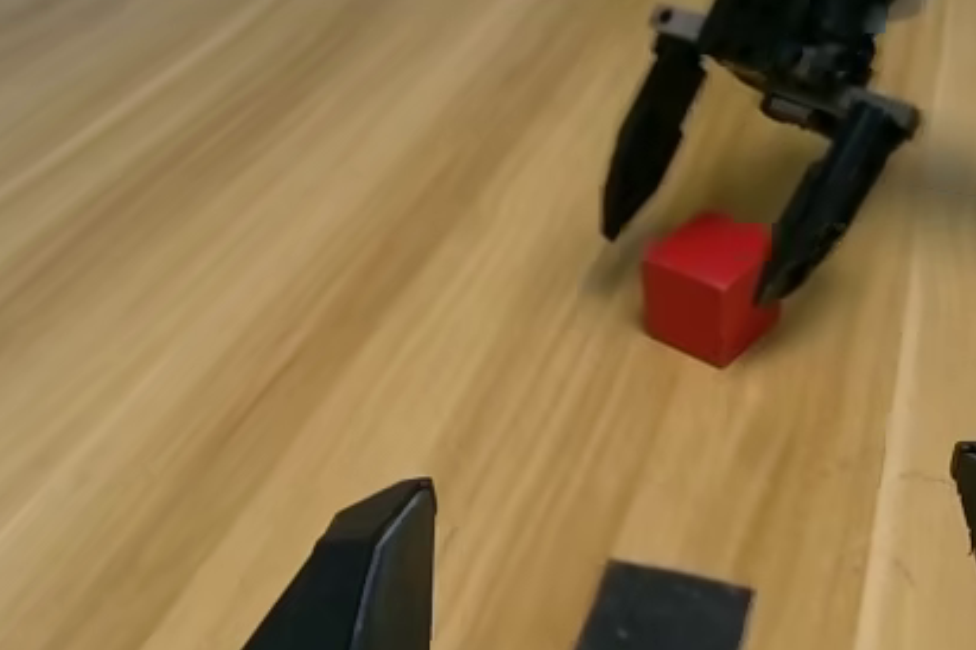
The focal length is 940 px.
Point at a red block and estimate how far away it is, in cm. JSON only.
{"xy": [701, 271], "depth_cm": 35.1}
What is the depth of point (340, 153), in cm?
52.1
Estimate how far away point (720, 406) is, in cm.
35.7
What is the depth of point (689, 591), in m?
0.30
